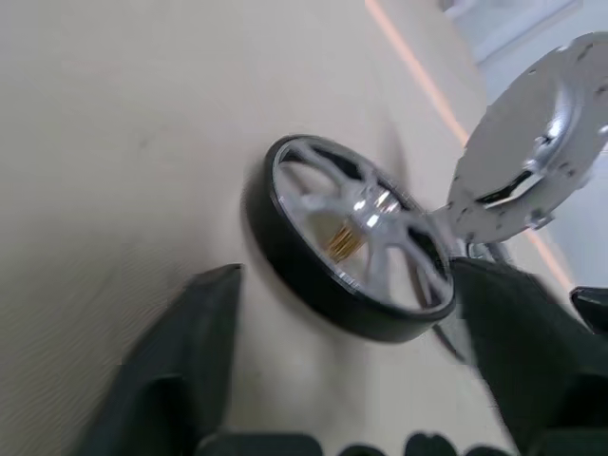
1. Which one is more in the foreground, the point at (250, 203) or the point at (200, 290)?
The point at (200, 290).
2. camera to the point at (338, 202) distance pls
Answer in cm. No need to be exact. Say it as you would aloud.
Fifteen centimetres.
3. Judging from the image, how far is the point at (250, 203) from the point at (294, 315), in cm? No need to be exact. Say it as you would aloud.
Four centimetres.
4. How far back from the lens is the point at (294, 315), in cm? No need to be exact. Say it as you would aloud.
Twelve centimetres.
5. What distance is the point at (127, 161) from the camera at, in cm? No need to be exact. Say it as you would aloud.
Eleven centimetres.
6. Where along the depth axis is the point at (302, 249), counting from the camera, in cm? No need to be exact. Say it as you would aloud.
Twelve centimetres.
7. Can you tell how far the point at (141, 192) is from the camera, in cm? No need to be exact. Say it as you would aloud.
Eleven centimetres.
